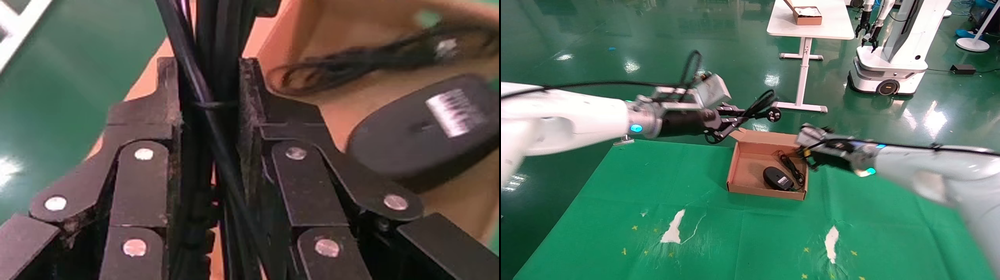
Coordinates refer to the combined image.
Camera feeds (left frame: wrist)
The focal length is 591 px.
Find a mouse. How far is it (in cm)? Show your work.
Position in the image: (432, 127)
Endpoints: (410, 95), (452, 173)
Apparent size = sqrt((452 - 410)^2 + (173 - 95)^2) = 89 px
Physical size ≈ 5.2 cm
Depth = focal length * physical size / apparent size = 591 * 5.2 / 89 = 34.5 cm
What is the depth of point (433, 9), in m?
0.40
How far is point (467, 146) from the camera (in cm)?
33.8
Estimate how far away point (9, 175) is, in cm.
155.8
